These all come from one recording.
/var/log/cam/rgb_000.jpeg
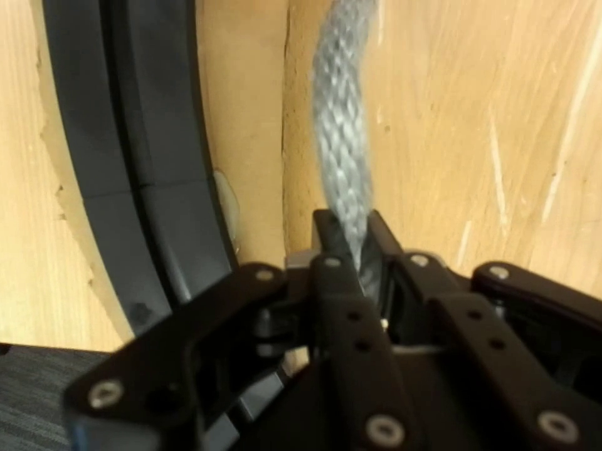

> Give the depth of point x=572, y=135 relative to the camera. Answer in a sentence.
Measured from the camera, point x=572, y=135 is 11.3 in away.
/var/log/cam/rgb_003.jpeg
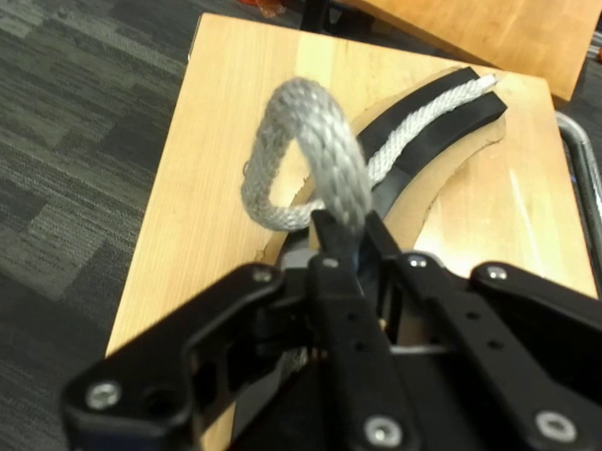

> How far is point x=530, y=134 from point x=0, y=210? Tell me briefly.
Straight-line distance, point x=530, y=134 to point x=0, y=210: 52.4 in.
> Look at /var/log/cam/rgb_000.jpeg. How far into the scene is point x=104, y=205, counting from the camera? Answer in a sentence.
Point x=104, y=205 lies at roughly 8.8 in from the camera.
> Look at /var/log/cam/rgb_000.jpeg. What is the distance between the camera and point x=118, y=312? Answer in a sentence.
The camera depth at point x=118, y=312 is 9.8 in.
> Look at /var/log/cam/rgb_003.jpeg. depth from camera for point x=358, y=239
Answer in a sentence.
The distance from the camera to point x=358, y=239 is 6.1 in.
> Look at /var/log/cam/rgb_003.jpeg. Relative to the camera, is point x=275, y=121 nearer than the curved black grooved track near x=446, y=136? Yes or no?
Yes.
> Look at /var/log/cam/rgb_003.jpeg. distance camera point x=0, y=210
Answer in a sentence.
From where the picture was taken, point x=0, y=210 is about 49.9 in away.
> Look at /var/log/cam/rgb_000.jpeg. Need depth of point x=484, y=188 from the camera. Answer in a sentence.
The camera depth at point x=484, y=188 is 11.7 in.
